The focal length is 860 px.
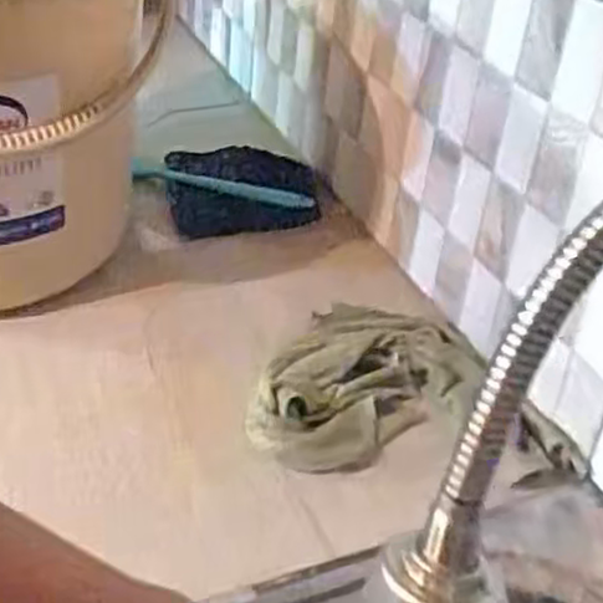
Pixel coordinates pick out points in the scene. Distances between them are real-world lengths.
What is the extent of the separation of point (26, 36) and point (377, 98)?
0.340 m

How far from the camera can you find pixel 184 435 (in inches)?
24.08

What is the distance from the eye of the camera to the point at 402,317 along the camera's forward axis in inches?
27.78

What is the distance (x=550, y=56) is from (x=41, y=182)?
1.204ft

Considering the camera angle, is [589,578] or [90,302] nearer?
[589,578]

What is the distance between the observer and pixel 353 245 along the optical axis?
0.789 meters

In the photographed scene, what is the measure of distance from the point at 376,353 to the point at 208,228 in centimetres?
22.6

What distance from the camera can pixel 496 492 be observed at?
24.06 inches

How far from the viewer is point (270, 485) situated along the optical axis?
0.592 metres

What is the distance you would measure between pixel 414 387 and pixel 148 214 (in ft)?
0.988

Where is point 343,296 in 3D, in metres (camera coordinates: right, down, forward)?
(0.034, -0.007, 0.734)

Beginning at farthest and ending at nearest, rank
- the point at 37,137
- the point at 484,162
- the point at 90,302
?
the point at 90,302 > the point at 484,162 > the point at 37,137

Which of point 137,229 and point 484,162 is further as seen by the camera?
point 137,229

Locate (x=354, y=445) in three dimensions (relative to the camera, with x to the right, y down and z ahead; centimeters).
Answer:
(3.5, 9.4, 62.1)

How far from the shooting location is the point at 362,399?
0.645m

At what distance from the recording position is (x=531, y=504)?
612 millimetres

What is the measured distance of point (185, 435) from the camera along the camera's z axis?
0.612 meters

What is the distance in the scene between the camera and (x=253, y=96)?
1020 mm

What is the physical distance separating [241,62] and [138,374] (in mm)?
495

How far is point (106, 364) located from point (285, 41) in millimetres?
411

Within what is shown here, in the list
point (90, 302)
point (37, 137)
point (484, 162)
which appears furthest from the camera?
point (90, 302)

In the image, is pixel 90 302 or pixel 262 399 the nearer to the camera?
pixel 262 399

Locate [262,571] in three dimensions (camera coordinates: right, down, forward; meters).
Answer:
(-0.025, 0.156, 0.554)
